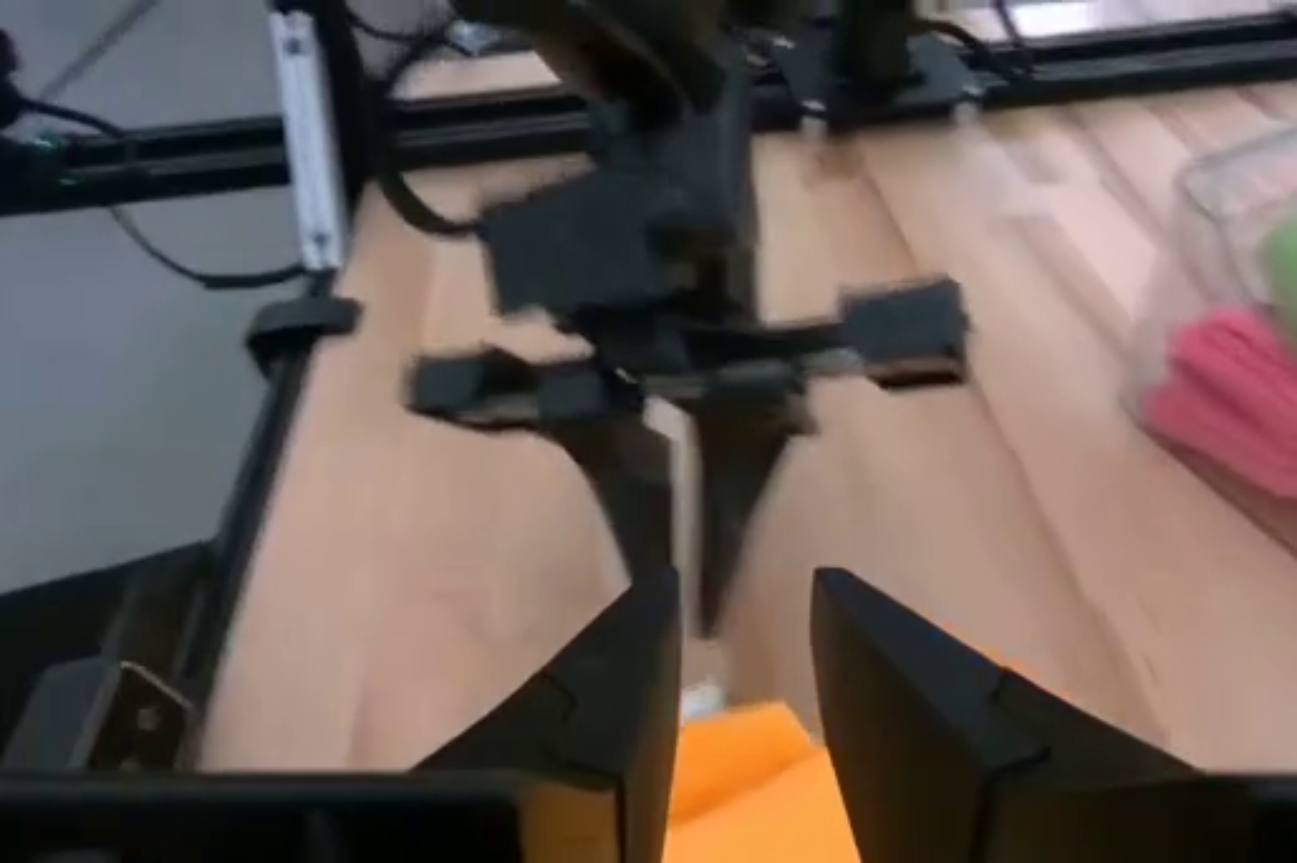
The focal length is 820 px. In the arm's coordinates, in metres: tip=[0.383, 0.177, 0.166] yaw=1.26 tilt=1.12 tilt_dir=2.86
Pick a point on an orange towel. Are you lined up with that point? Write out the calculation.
Orange towel: at (763, 844)
Going straight down, the gripper lands: below the picture
Offset right in the picture ≈ 0.001 m
Offset up in the picture ≈ 0.014 m
Picture right, in the arm's axes = (cos(yaw), sin(yaw)) = (cos(1.26), sin(1.26)) = (0.306, 0.952)
Picture up, in the arm's axes = (-sin(yaw), cos(yaw)) = (-0.952, 0.306)
Move = offset right × picture right + offset up × picture up = 0.001 × (0.306, 0.952) + 0.014 × (-0.952, 0.306) = (-0.013, 0.005) m
New position = tip + move = (0.383, 0.177) + (-0.013, 0.005) = (0.370, 0.182) m
Distance to move = √((-0.013)² + 0.005²) = 0.014 m
Lined up (within 0.02 m)? 0.014 < 0.02, so yes
